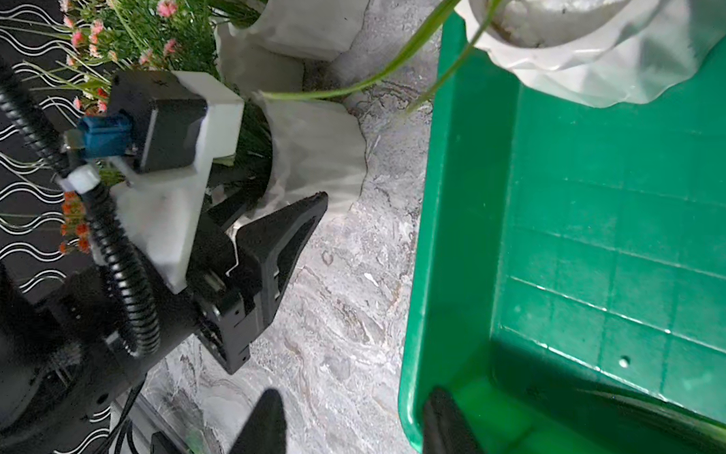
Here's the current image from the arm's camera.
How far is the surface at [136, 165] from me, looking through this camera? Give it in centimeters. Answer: Roughly 19.2 centimeters from the viewpoint.
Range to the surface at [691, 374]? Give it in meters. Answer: Roughly 0.206 meters.
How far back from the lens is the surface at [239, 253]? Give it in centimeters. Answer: About 24.8 centimeters.
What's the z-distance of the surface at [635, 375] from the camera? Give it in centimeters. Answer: The depth is 22.2 centimeters.
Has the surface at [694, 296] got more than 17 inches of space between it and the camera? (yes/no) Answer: No
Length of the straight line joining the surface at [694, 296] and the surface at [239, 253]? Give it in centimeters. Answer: Straight line: 21.3 centimeters.
